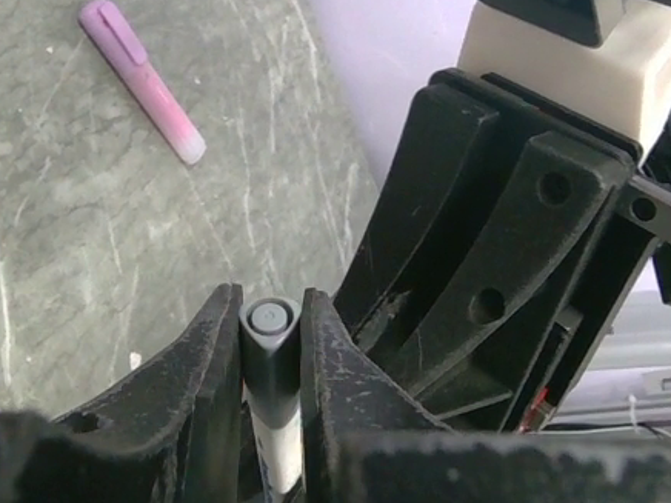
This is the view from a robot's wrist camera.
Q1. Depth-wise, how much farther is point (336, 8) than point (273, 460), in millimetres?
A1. 590 mm

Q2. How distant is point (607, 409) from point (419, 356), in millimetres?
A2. 673 mm

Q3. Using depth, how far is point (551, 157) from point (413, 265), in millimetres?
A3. 45 mm

